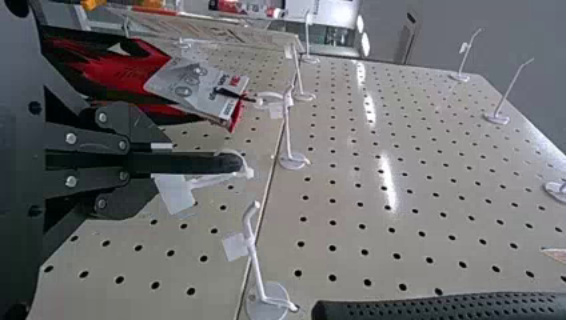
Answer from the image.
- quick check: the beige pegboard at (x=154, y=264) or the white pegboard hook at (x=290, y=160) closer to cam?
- the beige pegboard
